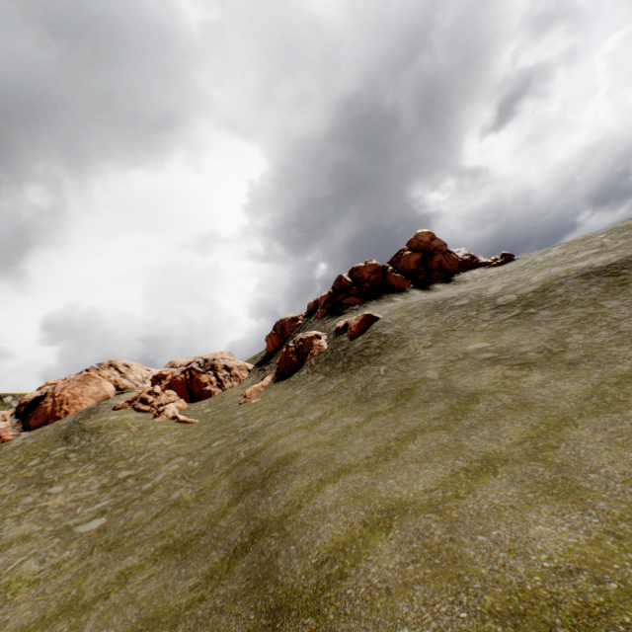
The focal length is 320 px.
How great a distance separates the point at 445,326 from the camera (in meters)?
20.7

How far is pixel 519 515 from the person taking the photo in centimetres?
608

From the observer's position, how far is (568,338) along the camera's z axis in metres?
13.7

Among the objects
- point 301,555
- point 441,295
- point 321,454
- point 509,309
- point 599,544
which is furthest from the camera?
point 441,295

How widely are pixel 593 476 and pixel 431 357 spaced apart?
10.9 meters

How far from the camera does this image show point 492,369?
13.7m

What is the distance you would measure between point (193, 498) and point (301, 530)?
806 centimetres

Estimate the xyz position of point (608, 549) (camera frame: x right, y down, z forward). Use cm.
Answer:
(459, 366, 496)

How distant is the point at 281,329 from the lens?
43938 mm

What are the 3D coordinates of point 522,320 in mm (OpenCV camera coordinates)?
(11314, 243, 17281)

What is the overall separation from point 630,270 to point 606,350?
25.3 feet

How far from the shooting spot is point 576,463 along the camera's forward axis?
282 inches

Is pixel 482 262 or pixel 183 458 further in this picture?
pixel 482 262

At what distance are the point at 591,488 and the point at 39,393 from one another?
174 feet

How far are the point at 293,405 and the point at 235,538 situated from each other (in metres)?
11.3

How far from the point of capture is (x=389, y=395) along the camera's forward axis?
15.3 metres

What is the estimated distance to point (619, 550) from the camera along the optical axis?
16.1 feet

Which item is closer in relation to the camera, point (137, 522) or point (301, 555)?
point (301, 555)

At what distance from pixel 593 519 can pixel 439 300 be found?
20850 mm

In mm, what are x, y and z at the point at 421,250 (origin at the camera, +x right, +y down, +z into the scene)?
(14249, -8897, 42812)

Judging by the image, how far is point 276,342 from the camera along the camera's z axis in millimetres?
43844

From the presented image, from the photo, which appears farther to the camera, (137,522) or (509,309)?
(509,309)

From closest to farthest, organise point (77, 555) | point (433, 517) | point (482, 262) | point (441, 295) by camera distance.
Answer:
point (433, 517)
point (77, 555)
point (441, 295)
point (482, 262)
